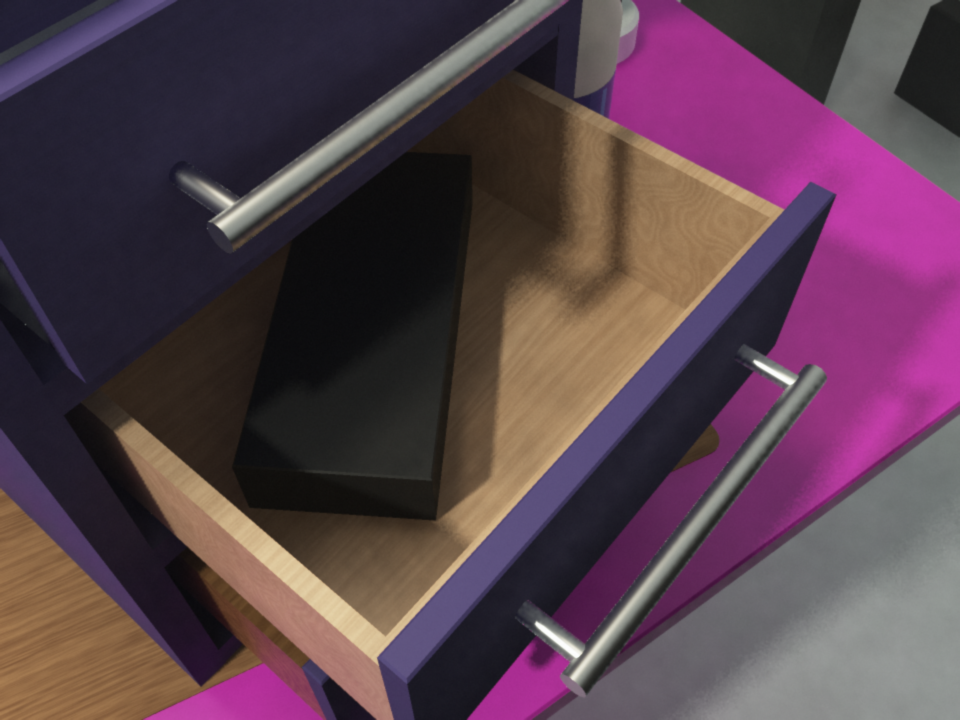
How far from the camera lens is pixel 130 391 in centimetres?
45.5

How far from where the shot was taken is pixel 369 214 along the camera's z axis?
0.47 meters

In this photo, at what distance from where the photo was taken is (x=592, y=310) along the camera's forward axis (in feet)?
1.58

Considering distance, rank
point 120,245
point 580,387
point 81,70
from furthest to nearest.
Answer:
point 580,387 > point 120,245 > point 81,70

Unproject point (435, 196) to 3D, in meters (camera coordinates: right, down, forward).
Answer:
(-0.022, -0.082, 0.478)

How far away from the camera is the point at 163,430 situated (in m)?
0.44

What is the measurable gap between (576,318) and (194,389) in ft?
0.62

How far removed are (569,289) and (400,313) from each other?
101 mm

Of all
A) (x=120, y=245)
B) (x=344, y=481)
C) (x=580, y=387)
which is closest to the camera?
(x=120, y=245)

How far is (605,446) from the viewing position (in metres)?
0.32

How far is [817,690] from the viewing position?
1.30 m

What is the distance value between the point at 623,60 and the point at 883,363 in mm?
360

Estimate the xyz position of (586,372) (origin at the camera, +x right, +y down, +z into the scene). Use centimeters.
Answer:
(5.1, 0.6, 46.0)

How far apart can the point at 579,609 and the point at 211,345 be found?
9.91 inches

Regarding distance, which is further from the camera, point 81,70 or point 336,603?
point 336,603

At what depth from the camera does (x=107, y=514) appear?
1.215ft

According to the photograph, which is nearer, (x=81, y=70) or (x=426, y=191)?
(x=81, y=70)

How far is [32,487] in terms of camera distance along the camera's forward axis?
38.4cm

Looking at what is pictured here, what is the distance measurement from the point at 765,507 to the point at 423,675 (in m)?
0.35

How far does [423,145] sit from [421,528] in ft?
0.77

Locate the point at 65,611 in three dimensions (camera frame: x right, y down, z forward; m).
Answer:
(-0.236, 0.143, 0.542)

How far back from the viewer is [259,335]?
0.47 m
